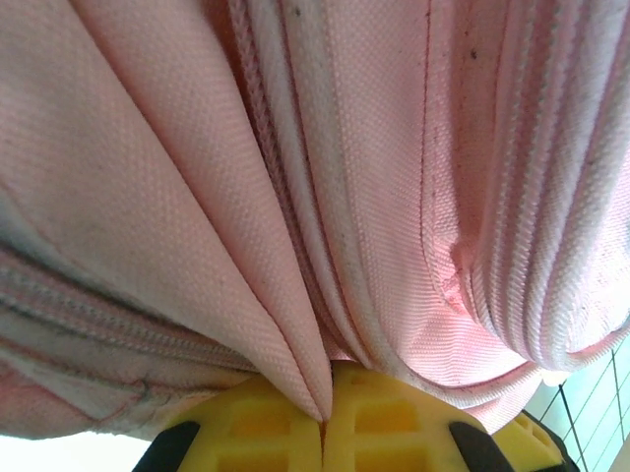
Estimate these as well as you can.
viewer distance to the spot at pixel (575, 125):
2.7 in
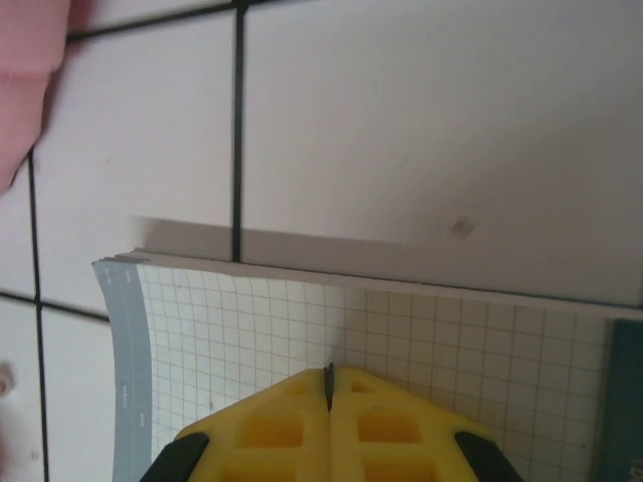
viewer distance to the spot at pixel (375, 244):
3.9 in
